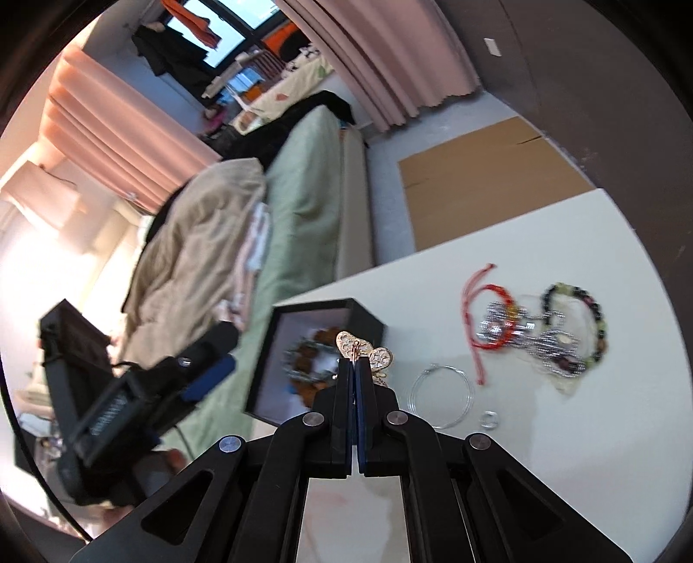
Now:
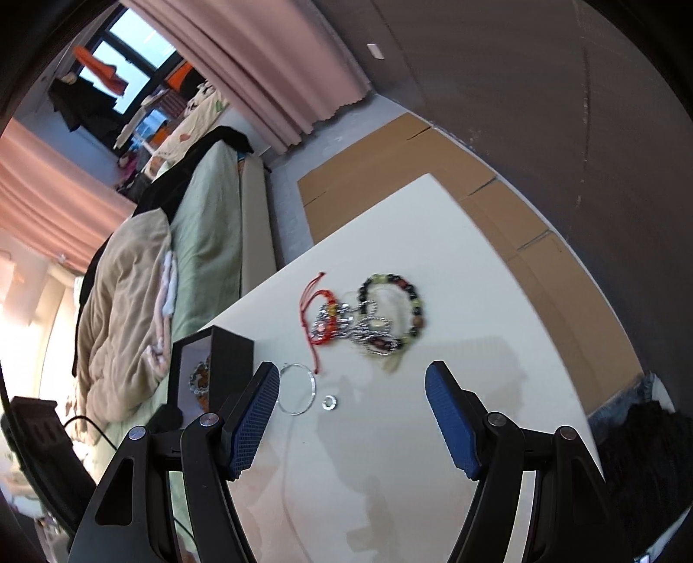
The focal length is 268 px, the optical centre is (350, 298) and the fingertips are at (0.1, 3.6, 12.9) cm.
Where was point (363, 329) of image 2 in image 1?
[550, 343]
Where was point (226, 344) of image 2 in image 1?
[359, 324]
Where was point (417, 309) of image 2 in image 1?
[602, 332]
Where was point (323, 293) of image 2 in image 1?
[495, 289]
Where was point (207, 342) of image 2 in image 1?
[327, 316]
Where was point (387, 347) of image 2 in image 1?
[571, 368]
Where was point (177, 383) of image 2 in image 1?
[268, 356]
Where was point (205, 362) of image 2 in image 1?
[312, 339]
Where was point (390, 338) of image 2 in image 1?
[577, 360]
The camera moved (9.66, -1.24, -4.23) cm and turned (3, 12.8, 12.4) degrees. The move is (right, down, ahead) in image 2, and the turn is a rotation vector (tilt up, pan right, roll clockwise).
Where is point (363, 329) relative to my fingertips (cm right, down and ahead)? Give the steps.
In image 1: (550, 343)
Lens distortion: too large to triangulate
Depth by eye: about 21.6 cm
Right of the camera = (x - centre x) * depth / focal length = (363 - 350) * 21.6 / 268 = 1.0 cm
Down from the camera = (y - centre y) * depth / focal length = (329 - 298) * 21.6 / 268 = 2.5 cm
From the fingertips = (right, down, depth) - fingertips = (1.0, 2.5, 21.6) - (0.1, 3.6, 12.9) = (0.9, -1.1, 8.7) cm
Would closing now pinch that exact spot? no
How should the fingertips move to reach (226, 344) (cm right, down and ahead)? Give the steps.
In image 1: (359, 324)
Lens distortion: too large to triangulate
Depth by eye: about 25.5 cm
Right of the camera: about -12.9 cm
Down from the camera: about 4.8 cm
From the fingertips = (right, down, depth) - fingertips = (-12.9, 4.8, 25.5) - (0.1, 3.6, 12.9) = (-13.0, 1.2, 12.6) cm
Would closing now pinch that exact spot? no
